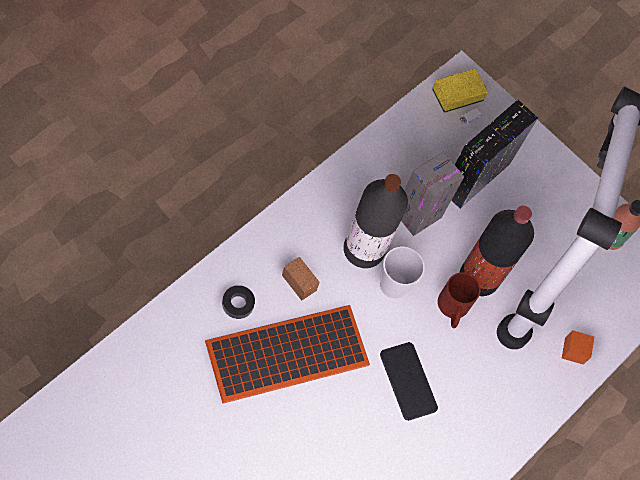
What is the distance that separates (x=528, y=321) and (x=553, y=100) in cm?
129.6

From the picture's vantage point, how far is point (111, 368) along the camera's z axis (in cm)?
220.7

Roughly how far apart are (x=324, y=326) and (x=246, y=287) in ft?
0.571

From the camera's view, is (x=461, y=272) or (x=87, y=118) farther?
(x=87, y=118)

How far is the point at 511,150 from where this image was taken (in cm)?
238.5

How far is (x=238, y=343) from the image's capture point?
2.244m

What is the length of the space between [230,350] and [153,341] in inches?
5.97

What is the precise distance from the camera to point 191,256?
9.853 ft

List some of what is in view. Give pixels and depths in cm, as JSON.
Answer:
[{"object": "box", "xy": [492, 150], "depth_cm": 228.4}, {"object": "bottle", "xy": [375, 222], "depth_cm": 217.0}]

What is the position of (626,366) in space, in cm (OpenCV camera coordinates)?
(81.3, 33.5, 304.4)

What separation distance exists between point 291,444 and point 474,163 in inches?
26.06

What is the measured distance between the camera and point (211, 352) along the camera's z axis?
2.233m

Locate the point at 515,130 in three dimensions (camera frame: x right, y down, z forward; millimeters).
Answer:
(394, -220, 2311)

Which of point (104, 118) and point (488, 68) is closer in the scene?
point (104, 118)

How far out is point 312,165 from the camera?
316.2cm

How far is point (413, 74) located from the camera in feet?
10.924

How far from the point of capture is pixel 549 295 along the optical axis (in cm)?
211.7

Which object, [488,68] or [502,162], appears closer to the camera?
[502,162]
